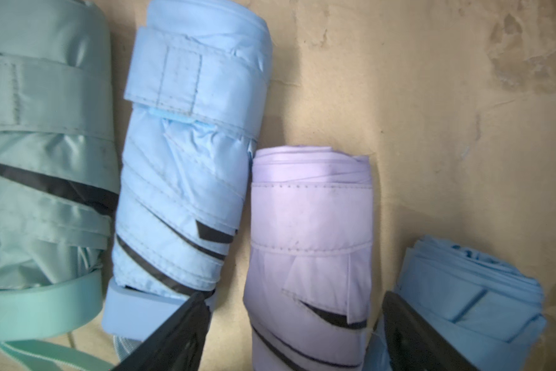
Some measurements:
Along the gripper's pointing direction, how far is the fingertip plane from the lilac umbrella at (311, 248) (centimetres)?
1.1 centimetres in the pointing direction.
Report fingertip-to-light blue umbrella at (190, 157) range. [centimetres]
approx 7.9 centimetres
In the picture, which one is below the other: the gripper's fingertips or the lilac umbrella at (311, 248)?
The gripper's fingertips appear below the lilac umbrella at (311, 248) in the picture.
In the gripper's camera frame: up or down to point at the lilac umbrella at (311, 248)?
Up, in its own frame.
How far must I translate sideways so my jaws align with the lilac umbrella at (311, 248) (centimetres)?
Best guess: 0.6 centimetres right.
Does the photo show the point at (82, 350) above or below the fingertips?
In the photo, the point at (82, 350) is below the fingertips.
